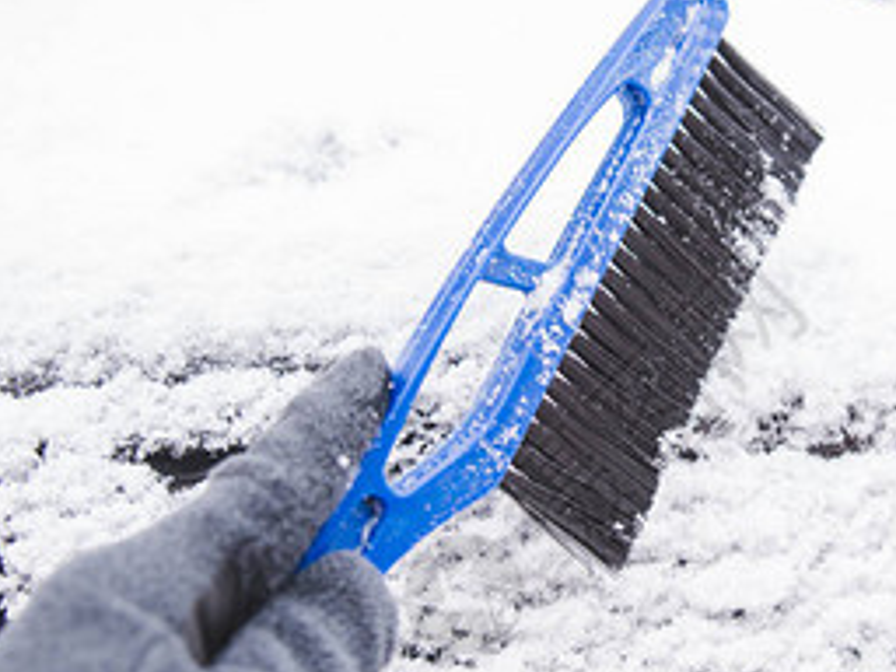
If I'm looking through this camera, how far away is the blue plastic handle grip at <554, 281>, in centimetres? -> Approximately 47.3 centimetres.
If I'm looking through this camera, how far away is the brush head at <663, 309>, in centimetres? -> Approximately 50.8 centimetres.
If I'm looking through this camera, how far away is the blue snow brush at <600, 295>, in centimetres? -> Approximately 49.2 centimetres.
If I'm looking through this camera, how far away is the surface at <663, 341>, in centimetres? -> Approximately 50.8 centimetres.
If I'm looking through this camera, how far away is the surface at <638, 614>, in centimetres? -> Approximately 52.0 centimetres.
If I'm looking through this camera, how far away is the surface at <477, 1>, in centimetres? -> Approximately 61.5 centimetres.
